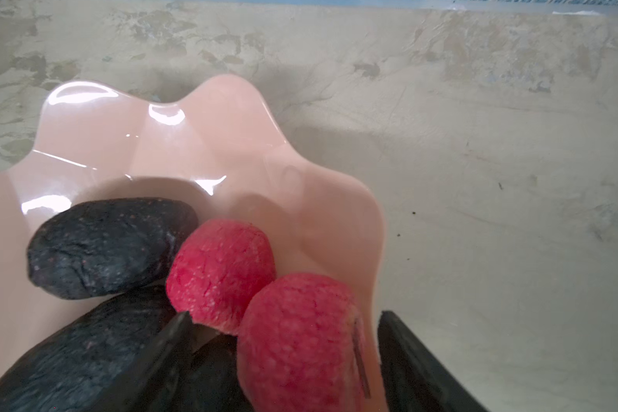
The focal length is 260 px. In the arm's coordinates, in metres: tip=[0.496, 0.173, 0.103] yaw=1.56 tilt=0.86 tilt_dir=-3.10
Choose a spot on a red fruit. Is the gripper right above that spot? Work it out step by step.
Red fruit: pixel (301, 327)
Where the gripper would land: (282, 331)
Error right in the image ≈ 0.006 m
Error up in the image ≈ 0.001 m
Image right, in the arm's axes = (cos(yaw), sin(yaw)) = (cos(1.56), sin(1.56)) = (0.011, 1.000)
Image up, in the arm's axes = (-sin(yaw), cos(yaw)) = (-1.000, 0.011)
Move = error right × image right + error up × image up = 0.006 × (0.011, 1.000) + 0.001 × (-1.000, 0.011) = (-0.001, 0.006) m
Goal = tip + move = (0.496, 0.173) + (-0.001, 0.006) = (0.495, 0.179) m
Length of the move = √((-0.001)² + 0.006²) = 0.006 m
Lined up (within 0.02 m)? 0.006 < 0.02, so yes
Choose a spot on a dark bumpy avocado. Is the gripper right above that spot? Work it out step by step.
Dark bumpy avocado: pixel (106, 246)
Where the gripper would land: (282, 331)
Error right in the image ≈ -0.090 m
Error up in the image ≈ 0.033 m
Image right, in the arm's axes = (cos(yaw), sin(yaw)) = (cos(1.56), sin(1.56)) = (0.011, 1.000)
Image up, in the arm's axes = (-sin(yaw), cos(yaw)) = (-1.000, 0.011)
Move = error right × image right + error up × image up = -0.090 × (0.011, 1.000) + 0.033 × (-1.000, 0.011) = (-0.034, -0.090) m
Goal = tip + move = (0.496, 0.173) + (-0.034, -0.090) = (0.462, 0.083) m
Length of the move = √((-0.034)² + (-0.090)²) = 0.096 m
Lined up (within 0.02 m)? 0.096 ≥ 0.02, so no
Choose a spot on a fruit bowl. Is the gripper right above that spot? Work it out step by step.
Fruit bowl: pixel (202, 151)
Where the gripper would land: (282, 331)
Error right in the image ≈ -0.055 m
Error up in the image ≈ 0.093 m
Image right, in the arm's axes = (cos(yaw), sin(yaw)) = (cos(1.56), sin(1.56)) = (0.011, 1.000)
Image up, in the arm's axes = (-sin(yaw), cos(yaw)) = (-1.000, 0.011)
Move = error right × image right + error up × image up = -0.055 × (0.011, 1.000) + 0.093 × (-1.000, 0.011) = (-0.094, -0.054) m
Goal = tip + move = (0.496, 0.173) + (-0.094, -0.054) = (0.402, 0.119) m
Length of the move = √((-0.094)² + (-0.054)²) = 0.108 m
Lined up (within 0.02 m)? 0.108 ≥ 0.02, so no
